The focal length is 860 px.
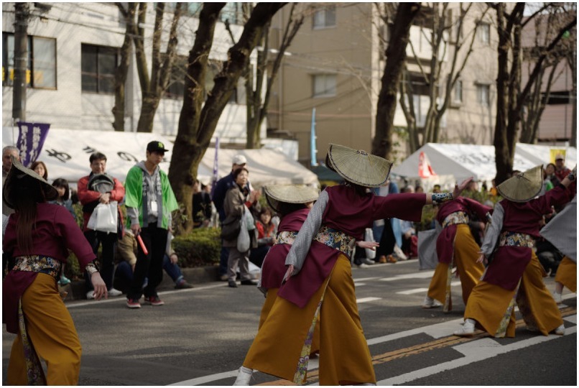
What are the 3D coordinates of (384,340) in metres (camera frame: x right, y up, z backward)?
(0.95, -1.46, -8.57)

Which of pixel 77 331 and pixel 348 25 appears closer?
pixel 77 331

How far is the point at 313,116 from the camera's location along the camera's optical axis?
3384 centimetres

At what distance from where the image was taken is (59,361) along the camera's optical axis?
5.34 meters

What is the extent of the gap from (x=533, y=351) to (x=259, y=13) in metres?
8.57

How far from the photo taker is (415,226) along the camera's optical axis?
19.8m

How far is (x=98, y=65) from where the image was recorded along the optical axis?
96.1 ft

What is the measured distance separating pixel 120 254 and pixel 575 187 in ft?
19.6

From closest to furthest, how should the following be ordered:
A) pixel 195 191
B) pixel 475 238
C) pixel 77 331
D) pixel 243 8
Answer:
pixel 77 331 < pixel 475 238 < pixel 195 191 < pixel 243 8

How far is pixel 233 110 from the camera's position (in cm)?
3431

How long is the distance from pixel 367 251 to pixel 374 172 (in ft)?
24.4

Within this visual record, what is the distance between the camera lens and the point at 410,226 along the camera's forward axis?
711 inches

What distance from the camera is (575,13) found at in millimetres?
24734

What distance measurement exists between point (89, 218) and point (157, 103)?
12569 millimetres

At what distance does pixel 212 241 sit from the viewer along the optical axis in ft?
46.6

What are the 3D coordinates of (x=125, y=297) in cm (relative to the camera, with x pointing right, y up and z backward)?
(-218, -138, -1144)

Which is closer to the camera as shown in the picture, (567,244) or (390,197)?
(390,197)

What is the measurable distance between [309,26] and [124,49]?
16938 millimetres

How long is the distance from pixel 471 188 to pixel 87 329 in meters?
12.0

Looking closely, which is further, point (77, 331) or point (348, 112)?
point (348, 112)

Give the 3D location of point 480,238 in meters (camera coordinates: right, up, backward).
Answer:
(2.95, -0.69, -13.27)

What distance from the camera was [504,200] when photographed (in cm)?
903

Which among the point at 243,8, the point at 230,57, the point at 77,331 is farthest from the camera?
the point at 243,8
